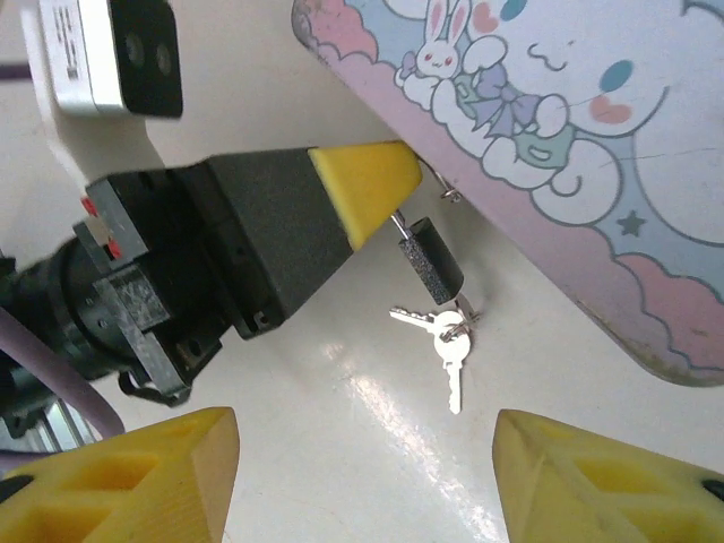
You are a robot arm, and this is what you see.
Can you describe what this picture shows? Seen from between two yellow gripper fingers, another black and yellow gripper is near a pair of silver keys with a dark cylinder, next to a pastel item printed with a white cartoon character and a bunny.
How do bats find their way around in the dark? Many bats use echolocation, making high-pitched calls and listening for the echoes.
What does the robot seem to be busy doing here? A robot gripper seems to be handling a set of keys on a dark cylindrical holder beside a cartoon-printed item.
which is deeper the spot at pixel 337,326 or the light-blue cartoon tin at 566,136 spot at pixel 337,326
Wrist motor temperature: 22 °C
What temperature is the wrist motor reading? 22 °C
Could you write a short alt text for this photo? A black gripper with a yellow tip reaches toward silver keys beside a pastel cartoon-printed object.
